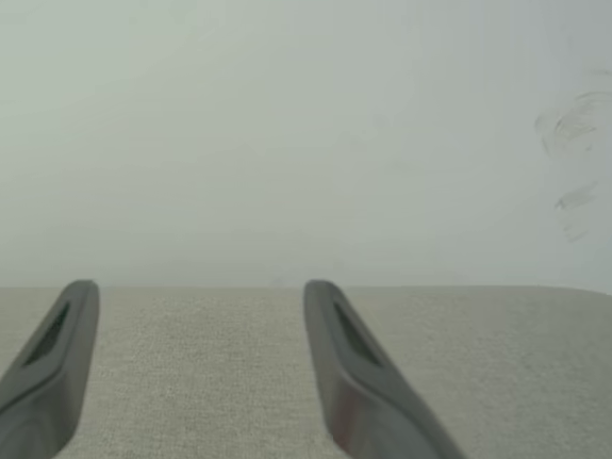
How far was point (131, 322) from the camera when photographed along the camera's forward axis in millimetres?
426

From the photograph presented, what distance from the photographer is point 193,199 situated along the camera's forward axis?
2.179 feet

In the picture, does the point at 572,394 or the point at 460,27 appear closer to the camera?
the point at 572,394

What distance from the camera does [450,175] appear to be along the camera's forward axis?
68.2 centimetres

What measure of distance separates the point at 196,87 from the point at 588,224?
1.668 ft

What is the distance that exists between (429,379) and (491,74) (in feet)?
1.323

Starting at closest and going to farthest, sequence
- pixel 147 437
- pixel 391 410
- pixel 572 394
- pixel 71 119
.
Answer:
pixel 391 410, pixel 147 437, pixel 572 394, pixel 71 119

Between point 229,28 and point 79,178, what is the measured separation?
0.264 m

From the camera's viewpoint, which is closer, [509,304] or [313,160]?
[509,304]

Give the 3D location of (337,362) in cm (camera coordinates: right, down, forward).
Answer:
(0.5, 2.2, 8.7)

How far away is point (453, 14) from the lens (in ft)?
2.027

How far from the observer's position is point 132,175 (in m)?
0.647

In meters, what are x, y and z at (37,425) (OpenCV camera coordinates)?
(-0.039, 0.028, 0.067)

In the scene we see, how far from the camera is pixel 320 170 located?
0.666m

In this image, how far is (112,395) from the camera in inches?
12.94

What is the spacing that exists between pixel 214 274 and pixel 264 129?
20.6 cm

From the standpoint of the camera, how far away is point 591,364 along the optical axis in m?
0.409

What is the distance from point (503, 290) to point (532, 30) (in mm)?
295

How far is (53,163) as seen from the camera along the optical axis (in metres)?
0.632

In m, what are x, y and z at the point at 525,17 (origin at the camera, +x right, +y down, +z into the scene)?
(0.229, -0.226, 0.626)

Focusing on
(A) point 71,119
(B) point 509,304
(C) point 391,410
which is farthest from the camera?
(A) point 71,119

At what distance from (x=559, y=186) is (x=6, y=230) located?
0.714 metres

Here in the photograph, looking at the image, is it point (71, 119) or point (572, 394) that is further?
point (71, 119)
